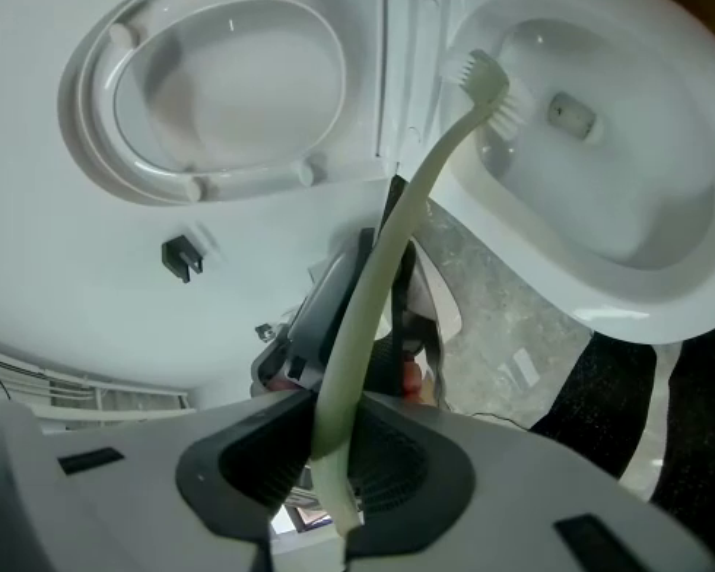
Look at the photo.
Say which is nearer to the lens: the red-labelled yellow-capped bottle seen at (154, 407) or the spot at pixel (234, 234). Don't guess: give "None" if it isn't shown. None
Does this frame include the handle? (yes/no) yes
